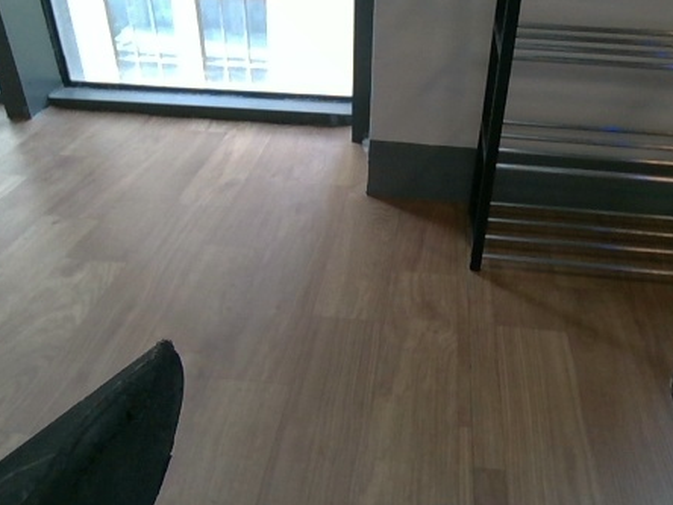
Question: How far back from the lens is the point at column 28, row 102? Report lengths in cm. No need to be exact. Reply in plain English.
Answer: The point at column 28, row 102 appears at a camera distance of 161 centimeters.

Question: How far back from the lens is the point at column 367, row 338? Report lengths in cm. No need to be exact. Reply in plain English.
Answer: The point at column 367, row 338 appears at a camera distance of 83 centimeters.

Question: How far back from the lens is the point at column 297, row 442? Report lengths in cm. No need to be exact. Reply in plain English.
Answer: The point at column 297, row 442 appears at a camera distance of 70 centimeters.

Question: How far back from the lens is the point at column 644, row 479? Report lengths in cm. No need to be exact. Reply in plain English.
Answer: The point at column 644, row 479 appears at a camera distance of 64 centimeters.

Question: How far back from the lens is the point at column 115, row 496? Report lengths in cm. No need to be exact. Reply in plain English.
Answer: The point at column 115, row 496 appears at a camera distance of 8 centimeters.

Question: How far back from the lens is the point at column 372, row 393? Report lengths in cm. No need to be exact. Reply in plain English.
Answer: The point at column 372, row 393 appears at a camera distance of 75 centimeters.

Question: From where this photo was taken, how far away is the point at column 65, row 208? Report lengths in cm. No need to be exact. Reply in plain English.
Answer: The camera is separated from the point at column 65, row 208 by 118 centimeters.

